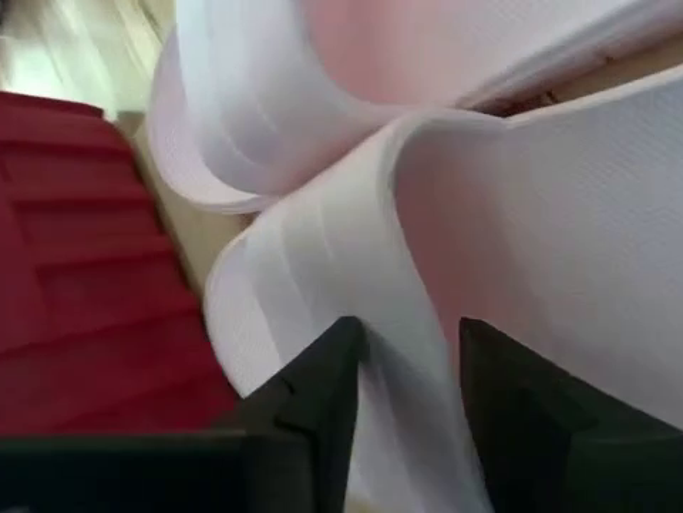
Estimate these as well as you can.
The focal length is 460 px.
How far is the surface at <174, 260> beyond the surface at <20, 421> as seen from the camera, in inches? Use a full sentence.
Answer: Behind the surface at <20, 421>, at a greater camera distance, sits the surface at <174, 260>, by 3.1 inches.
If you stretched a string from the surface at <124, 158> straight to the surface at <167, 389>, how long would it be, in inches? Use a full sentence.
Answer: Between the surface at <124, 158> and the surface at <167, 389>, the distance is 5.1 inches.
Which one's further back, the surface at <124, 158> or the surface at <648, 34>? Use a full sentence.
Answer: Of the two, the surface at <124, 158> and the surface at <648, 34>, the farther is the surface at <124, 158>.
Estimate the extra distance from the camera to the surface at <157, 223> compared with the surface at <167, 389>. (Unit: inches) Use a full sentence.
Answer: The surface at <157, 223> is farther from the camera than the surface at <167, 389> by 1.9 inches.
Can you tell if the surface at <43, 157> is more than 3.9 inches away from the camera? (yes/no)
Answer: Yes
